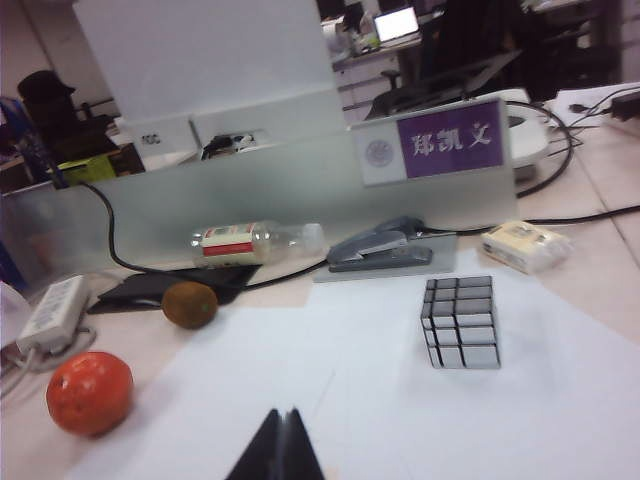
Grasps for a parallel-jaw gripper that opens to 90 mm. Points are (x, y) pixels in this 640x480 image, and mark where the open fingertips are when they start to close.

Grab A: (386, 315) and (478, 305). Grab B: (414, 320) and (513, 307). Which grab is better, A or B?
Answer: B

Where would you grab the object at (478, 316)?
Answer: [[417, 323], [510, 321]]

